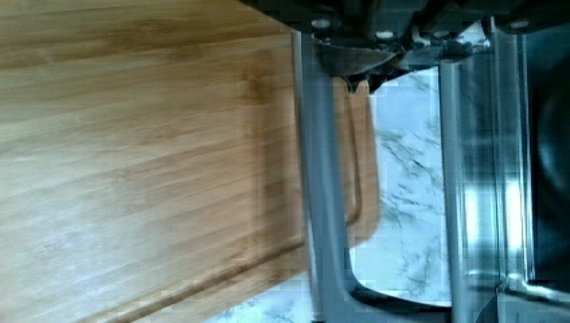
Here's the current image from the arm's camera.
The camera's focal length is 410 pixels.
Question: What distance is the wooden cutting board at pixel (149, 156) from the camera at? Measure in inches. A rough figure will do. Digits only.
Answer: 8

